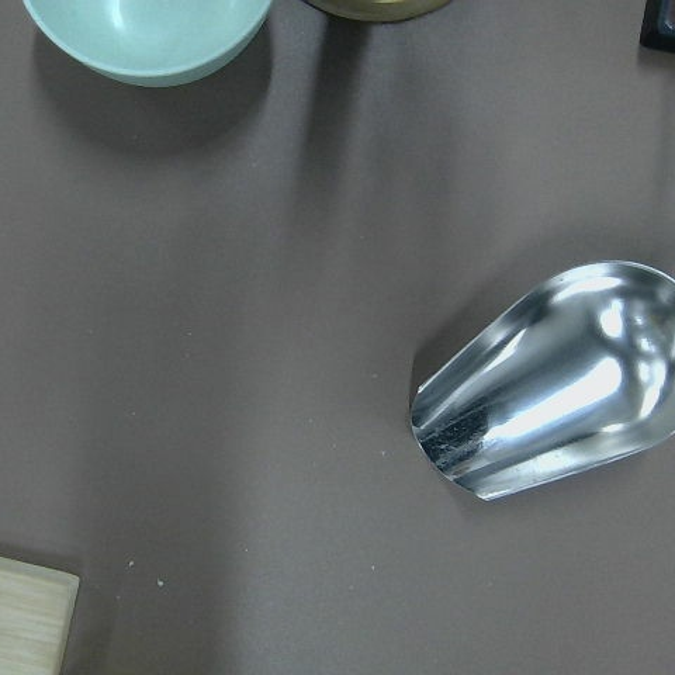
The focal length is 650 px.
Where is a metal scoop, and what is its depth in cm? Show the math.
Position in the image: (594, 369)
Opposite edges: (542, 284), (605, 462)
Size in pixels = sqrt((605 - 542)^2 + (462 - 284)^2) = 189 px
Actual size: about 9.8 cm
Depth = focal length * actual size / size in pixels = 650 * 9.8 / 189 = 33.7 cm
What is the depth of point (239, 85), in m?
0.37
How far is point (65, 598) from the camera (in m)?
0.35
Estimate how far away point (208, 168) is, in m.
0.37
